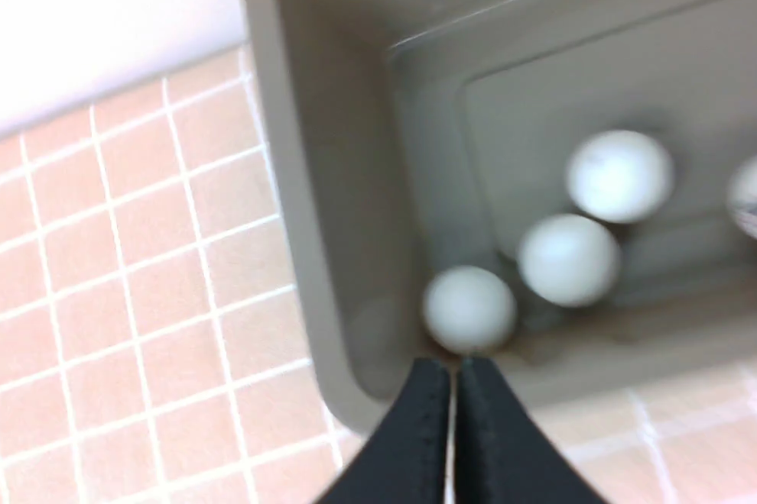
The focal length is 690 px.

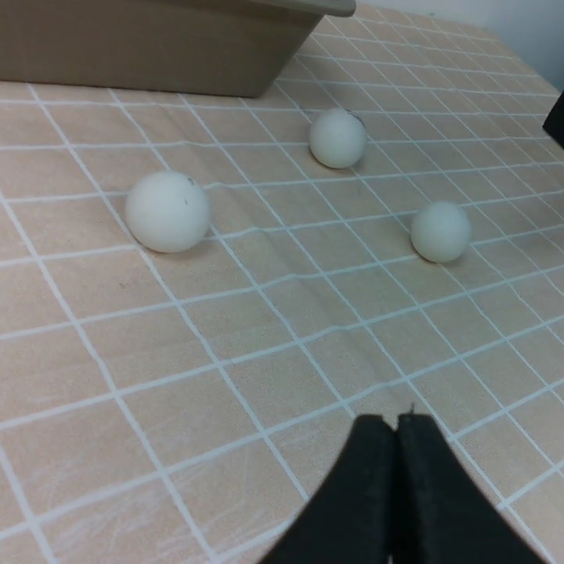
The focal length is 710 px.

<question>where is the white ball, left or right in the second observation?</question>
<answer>left</answer>
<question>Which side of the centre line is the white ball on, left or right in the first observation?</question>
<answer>right</answer>
